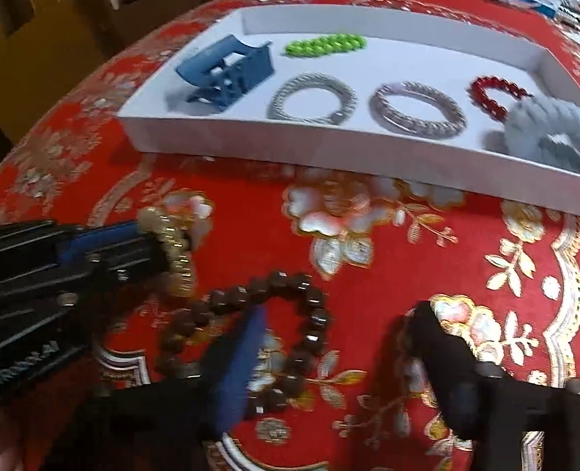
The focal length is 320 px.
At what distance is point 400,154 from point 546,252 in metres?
0.095

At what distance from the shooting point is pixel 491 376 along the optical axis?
0.215 ft

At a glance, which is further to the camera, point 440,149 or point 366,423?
point 440,149

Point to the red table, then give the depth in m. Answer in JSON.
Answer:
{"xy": [508, 326], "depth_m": 0.109}

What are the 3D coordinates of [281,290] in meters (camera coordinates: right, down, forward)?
(-0.004, 0.023, 0.134)

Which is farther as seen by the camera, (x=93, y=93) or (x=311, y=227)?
(x=93, y=93)

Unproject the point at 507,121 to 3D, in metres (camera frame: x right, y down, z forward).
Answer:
(0.129, -0.070, 0.148)

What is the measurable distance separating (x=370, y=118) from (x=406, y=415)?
169 millimetres

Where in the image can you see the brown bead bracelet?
(315, 319)

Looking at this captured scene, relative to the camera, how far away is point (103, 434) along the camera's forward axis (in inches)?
2.23

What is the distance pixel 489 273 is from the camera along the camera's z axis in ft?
0.409

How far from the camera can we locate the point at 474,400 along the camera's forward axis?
2.44 inches

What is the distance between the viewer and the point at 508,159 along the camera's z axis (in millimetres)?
119

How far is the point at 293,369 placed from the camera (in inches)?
4.49

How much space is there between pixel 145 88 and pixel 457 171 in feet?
0.702

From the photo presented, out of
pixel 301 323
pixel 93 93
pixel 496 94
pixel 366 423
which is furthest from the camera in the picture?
pixel 93 93

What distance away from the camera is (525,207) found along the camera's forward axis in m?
0.140

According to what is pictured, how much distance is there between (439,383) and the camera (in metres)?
0.075

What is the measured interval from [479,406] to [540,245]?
0.374 ft
